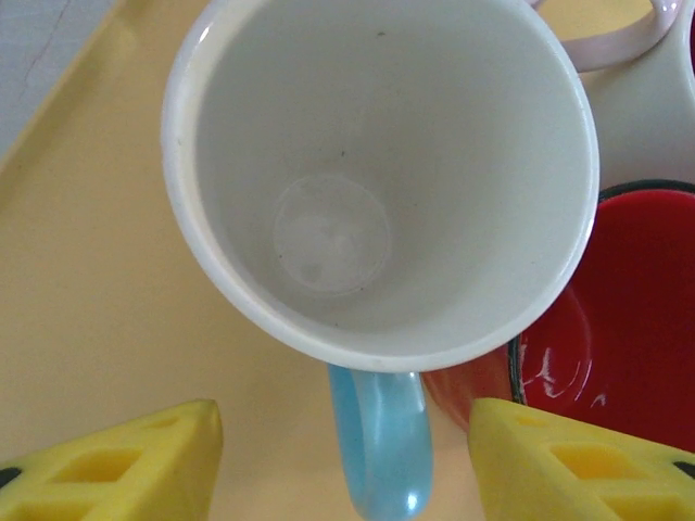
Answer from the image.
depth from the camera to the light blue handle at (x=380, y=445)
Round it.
About 8 cm from the camera.
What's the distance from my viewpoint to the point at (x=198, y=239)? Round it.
I'd say 7 cm.
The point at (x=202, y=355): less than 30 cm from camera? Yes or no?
Yes.
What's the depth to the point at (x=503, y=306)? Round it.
Its depth is about 8 cm.
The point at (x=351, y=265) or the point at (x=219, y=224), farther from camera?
My answer is the point at (x=351, y=265).
